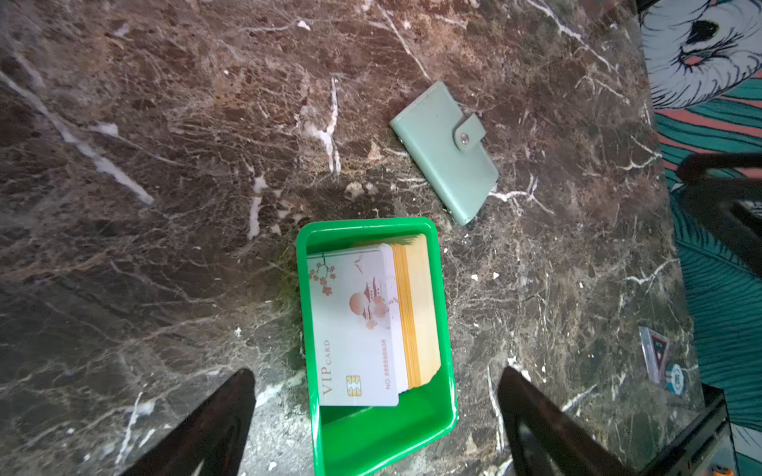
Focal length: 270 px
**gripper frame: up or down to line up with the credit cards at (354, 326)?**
down

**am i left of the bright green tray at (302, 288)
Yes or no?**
no

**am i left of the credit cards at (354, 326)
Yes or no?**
no

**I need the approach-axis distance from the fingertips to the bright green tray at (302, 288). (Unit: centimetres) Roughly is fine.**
5 centimetres

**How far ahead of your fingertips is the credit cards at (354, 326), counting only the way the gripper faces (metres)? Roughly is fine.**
0.06 metres

